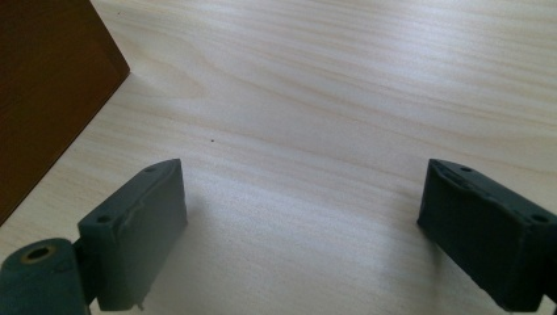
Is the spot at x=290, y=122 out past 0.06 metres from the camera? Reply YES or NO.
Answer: YES
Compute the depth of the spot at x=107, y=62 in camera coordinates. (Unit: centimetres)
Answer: around 12.1 centimetres
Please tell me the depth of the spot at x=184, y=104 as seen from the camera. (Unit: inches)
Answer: around 5.0 inches
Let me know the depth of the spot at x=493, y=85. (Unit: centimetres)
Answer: around 13.2 centimetres
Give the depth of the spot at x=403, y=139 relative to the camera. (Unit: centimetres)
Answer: around 11.8 centimetres
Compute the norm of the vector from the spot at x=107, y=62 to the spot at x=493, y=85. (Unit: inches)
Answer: around 6.8 inches
